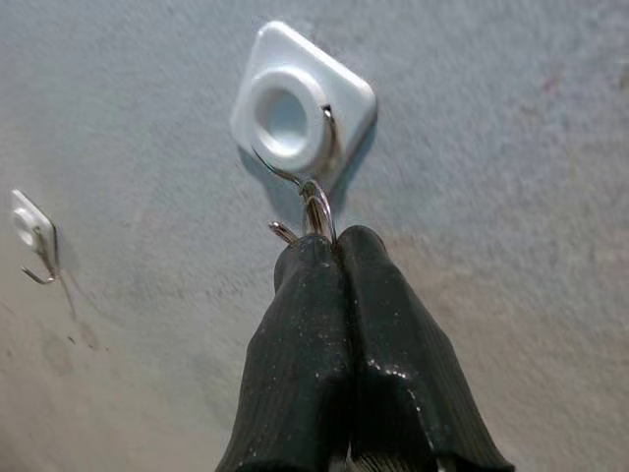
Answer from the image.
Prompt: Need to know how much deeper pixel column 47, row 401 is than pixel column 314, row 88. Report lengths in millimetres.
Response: approximately 338 millimetres

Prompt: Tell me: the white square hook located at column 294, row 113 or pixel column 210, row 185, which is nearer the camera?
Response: the white square hook located at column 294, row 113

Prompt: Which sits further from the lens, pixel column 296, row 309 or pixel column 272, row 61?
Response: pixel column 272, row 61

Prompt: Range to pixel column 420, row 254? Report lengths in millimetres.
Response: approximately 118 millimetres

